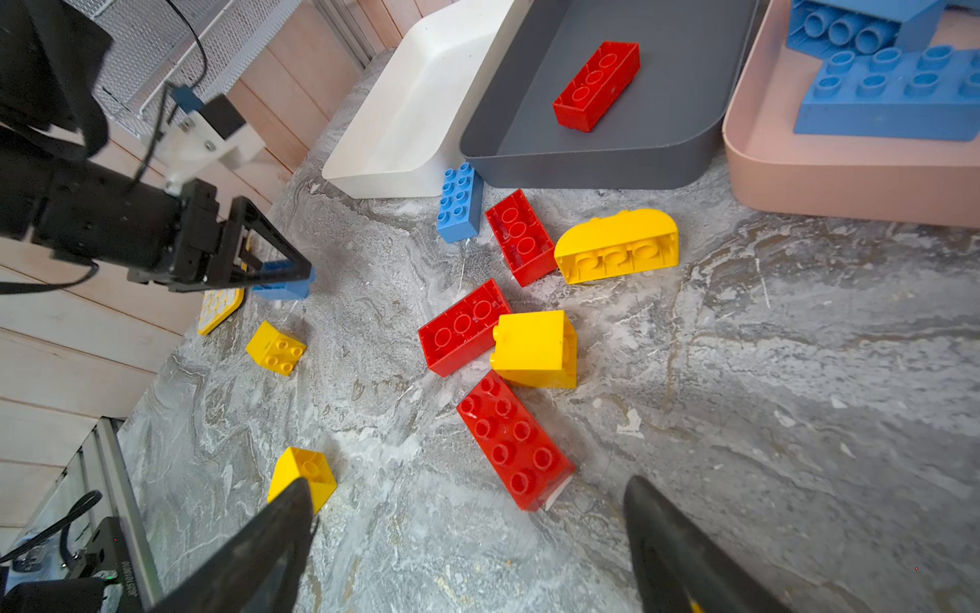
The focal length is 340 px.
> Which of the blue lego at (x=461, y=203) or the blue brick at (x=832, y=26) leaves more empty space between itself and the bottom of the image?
the blue brick
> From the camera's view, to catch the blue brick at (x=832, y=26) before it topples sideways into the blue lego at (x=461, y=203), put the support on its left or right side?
left
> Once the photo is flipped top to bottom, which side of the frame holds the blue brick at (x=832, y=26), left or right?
right
